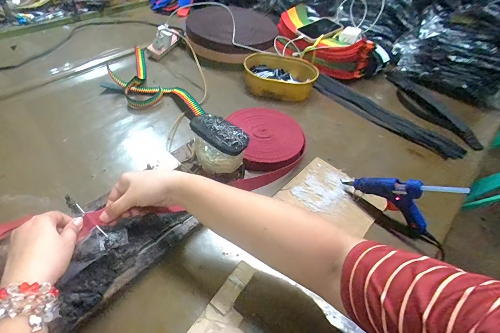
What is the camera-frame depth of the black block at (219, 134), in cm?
46.0
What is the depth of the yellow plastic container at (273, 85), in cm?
75.7
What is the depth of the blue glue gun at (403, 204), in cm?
48.9
